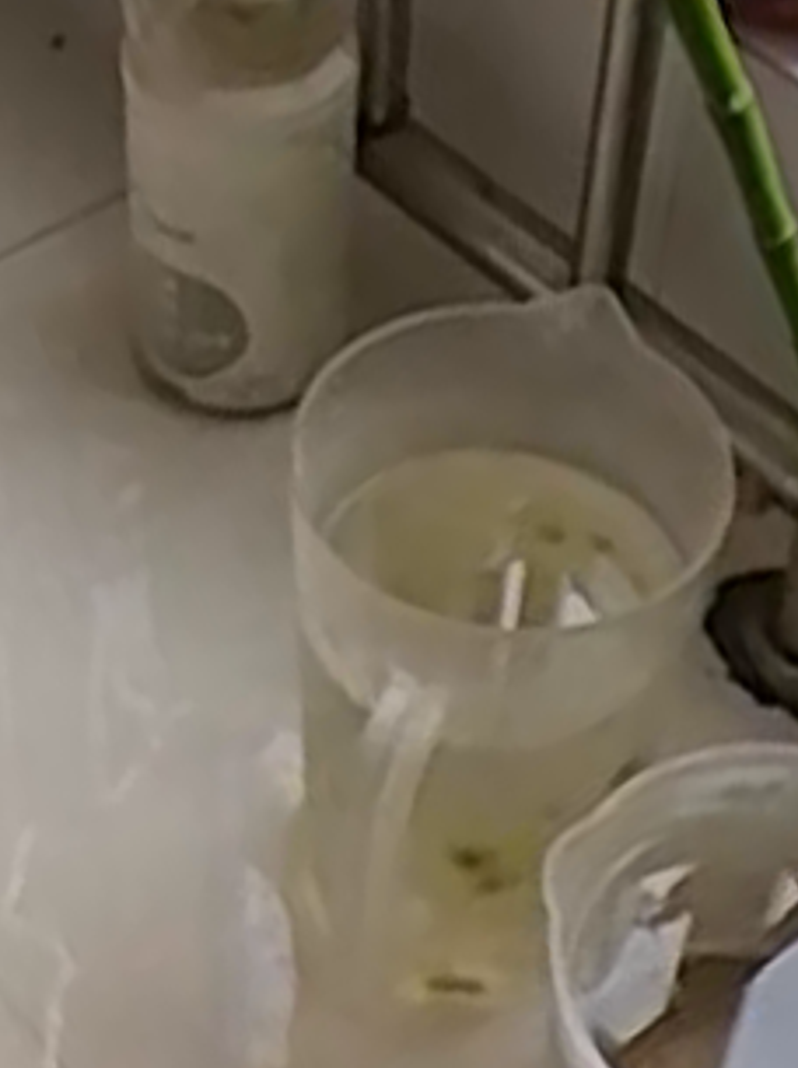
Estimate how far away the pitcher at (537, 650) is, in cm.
75.6
